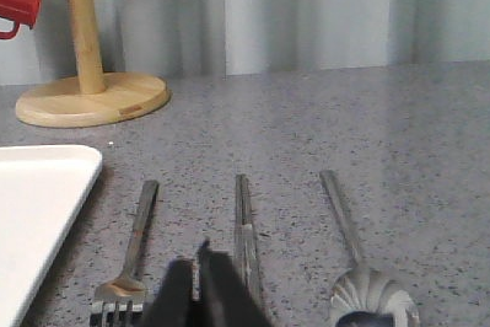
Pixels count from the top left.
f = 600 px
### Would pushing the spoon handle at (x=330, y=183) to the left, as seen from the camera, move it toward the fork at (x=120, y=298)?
yes

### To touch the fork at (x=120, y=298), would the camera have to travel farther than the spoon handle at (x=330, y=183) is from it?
no

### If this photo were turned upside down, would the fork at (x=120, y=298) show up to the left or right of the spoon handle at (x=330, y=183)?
right

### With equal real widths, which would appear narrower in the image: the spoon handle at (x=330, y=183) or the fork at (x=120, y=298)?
the spoon handle

